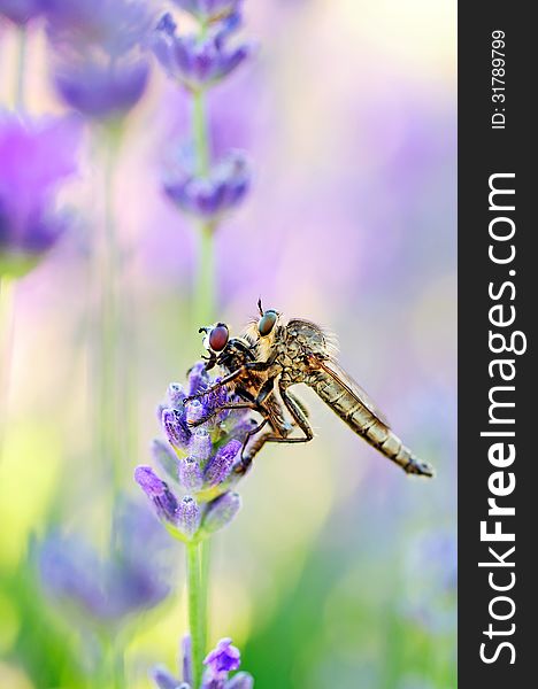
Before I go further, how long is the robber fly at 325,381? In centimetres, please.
1.9cm
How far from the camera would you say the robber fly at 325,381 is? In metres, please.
0.151m
